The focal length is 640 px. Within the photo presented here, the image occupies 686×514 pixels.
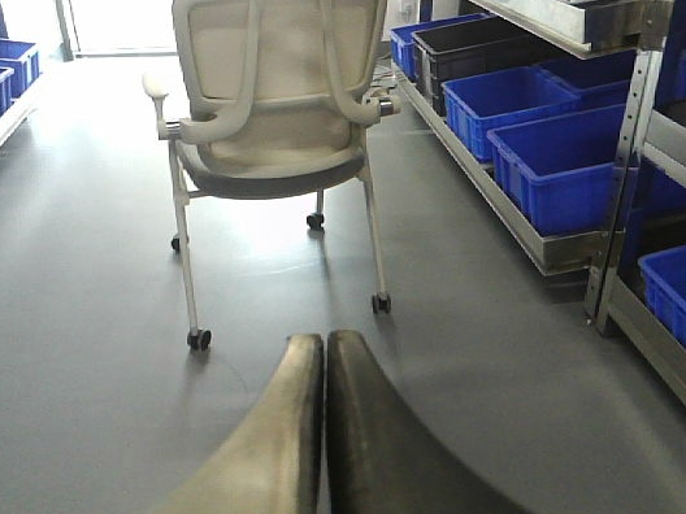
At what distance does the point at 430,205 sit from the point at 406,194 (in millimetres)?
129

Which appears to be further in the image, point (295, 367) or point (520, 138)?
point (520, 138)

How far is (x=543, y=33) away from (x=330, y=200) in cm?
102.5

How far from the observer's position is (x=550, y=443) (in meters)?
1.367

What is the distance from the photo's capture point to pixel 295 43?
130.2 centimetres

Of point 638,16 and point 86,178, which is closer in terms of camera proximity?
point 638,16

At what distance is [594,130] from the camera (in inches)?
74.79

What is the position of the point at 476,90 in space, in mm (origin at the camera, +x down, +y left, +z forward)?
(-606, -481, 2326)

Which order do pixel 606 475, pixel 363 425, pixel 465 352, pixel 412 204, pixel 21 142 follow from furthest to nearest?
pixel 21 142 > pixel 412 204 > pixel 465 352 > pixel 606 475 > pixel 363 425

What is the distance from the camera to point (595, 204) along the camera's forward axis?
1.633 m

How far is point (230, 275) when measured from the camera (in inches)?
76.34

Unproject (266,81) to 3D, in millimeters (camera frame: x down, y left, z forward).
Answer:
(-370, 161, 1330)

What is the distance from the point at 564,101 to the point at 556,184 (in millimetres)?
523

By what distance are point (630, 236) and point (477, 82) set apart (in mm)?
991

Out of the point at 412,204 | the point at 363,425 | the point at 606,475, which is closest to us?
the point at 363,425

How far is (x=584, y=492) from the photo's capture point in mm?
1262

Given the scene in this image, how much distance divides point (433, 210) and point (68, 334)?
49.25 inches

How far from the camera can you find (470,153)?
213.8cm

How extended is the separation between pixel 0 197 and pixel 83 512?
1626 millimetres

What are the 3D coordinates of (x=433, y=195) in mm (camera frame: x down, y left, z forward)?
(-229, -333, 2395)

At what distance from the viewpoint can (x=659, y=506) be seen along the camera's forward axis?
1.232 meters

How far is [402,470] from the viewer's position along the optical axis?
0.075 meters

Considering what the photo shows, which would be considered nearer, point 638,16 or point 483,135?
point 638,16
